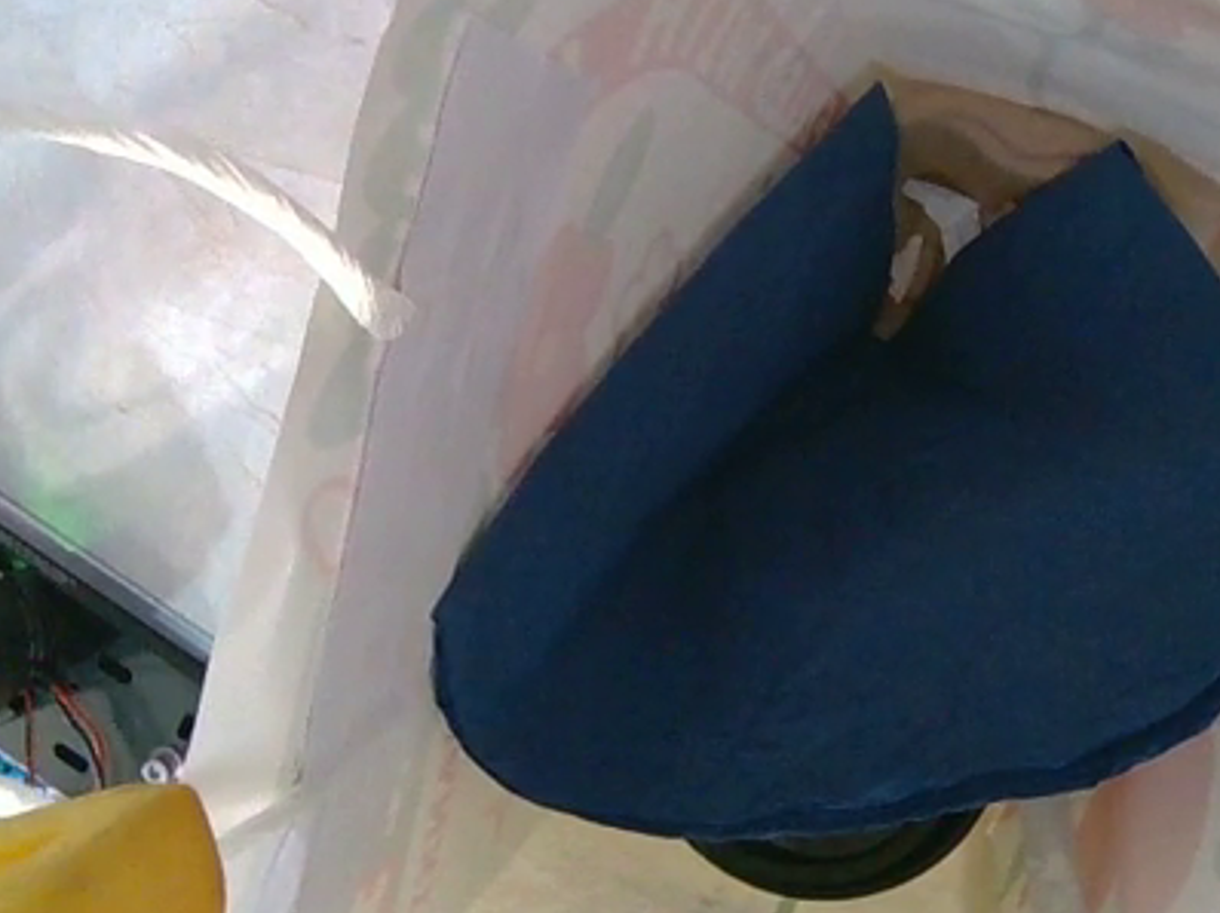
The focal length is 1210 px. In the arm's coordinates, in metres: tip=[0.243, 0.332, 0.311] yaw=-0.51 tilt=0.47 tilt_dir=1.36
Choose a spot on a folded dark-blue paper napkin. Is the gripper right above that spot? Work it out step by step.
Folded dark-blue paper napkin: pixel (896, 571)
Spot straight below the gripper: (916, 555)
Gap right in the image ≈ -0.004 m
Gap up in the image ≈ -0.003 m
Image right, in the arm's axes = (cos(yaw), sin(yaw)) = (cos(-0.51), sin(-0.51)) = (0.873, -0.488)
Image up, in the arm's axes = (-sin(yaw), cos(yaw)) = (0.488, 0.873)
Move = gap right * image right + gap up * image up = -0.004 * (0.873, -0.488) + (-0.003) * (0.488, 0.873) = (-0.005, -0.001) m
Goal = tip + move = (0.243, 0.332) + (-0.005, -0.001) = (0.238, 0.331) m
Length of the move = sqrt((-0.005)^2 + (-0.001)^2) = 0.005 m
Lined up (within 0.02 m)? 0.005 < 0.02, so yes
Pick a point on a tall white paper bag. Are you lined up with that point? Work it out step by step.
Tall white paper bag: pixel (528, 50)
Spot straight below the gripper: (916, 555)
Gap right in the image ≈ -0.043 m
Gap up in the image ≈ 0.078 m
Image right, in the arm's axes = (cos(yaw), sin(yaw)) = (cos(-0.51), sin(-0.51)) = (0.873, -0.488)
Image up, in the arm's axes = (-sin(yaw), cos(yaw)) = (0.488, 0.873)
Move = gap right * image right + gap up * image up = -0.043 * (0.873, -0.488) + 0.078 * (0.488, 0.873) = (0.001, 0.089) m
Goal = tip + move = (0.243, 0.332) + (0.001, 0.089) = (0.244, 0.421) m
Length of the move = sqrt(0.001^2 + 0.089^2) = 0.089 m
Lined up (within 0.02 m)? 0.089 >= 0.02, so no
